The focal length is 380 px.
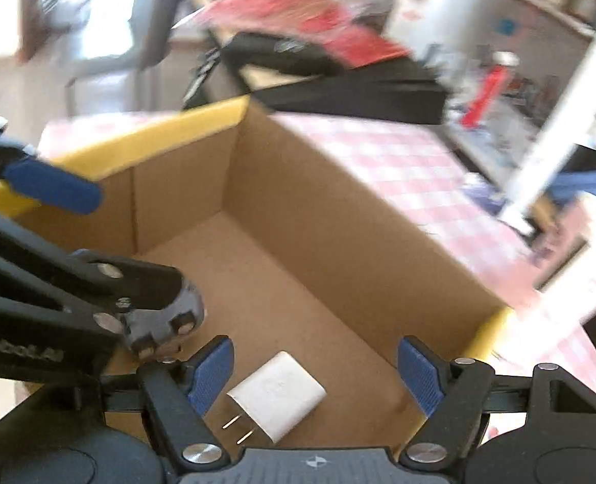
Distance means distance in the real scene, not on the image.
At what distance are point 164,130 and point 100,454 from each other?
213 mm

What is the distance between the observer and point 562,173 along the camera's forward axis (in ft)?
1.506

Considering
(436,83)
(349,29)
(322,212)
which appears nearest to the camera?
(322,212)

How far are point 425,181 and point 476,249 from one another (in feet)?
0.397

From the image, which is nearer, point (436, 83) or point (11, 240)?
point (11, 240)

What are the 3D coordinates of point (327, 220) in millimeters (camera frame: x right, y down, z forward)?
(20, -15, 263)

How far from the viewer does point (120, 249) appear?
0.268 m

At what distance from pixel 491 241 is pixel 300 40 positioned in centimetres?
44.1

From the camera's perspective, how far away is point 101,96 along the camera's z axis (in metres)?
1.709

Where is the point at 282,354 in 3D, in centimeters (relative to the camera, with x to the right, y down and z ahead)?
(-1.1, 7.3, 24.0)

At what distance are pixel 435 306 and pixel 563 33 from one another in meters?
0.752

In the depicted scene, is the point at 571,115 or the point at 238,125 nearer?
the point at 238,125

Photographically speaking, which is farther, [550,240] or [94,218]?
[550,240]

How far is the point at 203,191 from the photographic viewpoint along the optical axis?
12.07 inches

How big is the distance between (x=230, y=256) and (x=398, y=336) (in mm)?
150

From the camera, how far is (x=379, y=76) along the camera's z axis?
0.574m

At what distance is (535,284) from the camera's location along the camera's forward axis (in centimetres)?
26.9

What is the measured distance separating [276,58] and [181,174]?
360 millimetres

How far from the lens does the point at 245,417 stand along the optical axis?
22.4 centimetres

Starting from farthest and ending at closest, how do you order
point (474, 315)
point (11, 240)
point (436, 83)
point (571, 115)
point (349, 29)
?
1. point (349, 29)
2. point (436, 83)
3. point (571, 115)
4. point (474, 315)
5. point (11, 240)

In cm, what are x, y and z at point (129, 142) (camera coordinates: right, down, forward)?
(-10.3, -6.1, 21.0)

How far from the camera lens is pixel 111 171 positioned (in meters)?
0.212

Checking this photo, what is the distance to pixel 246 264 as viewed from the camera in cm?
31.4
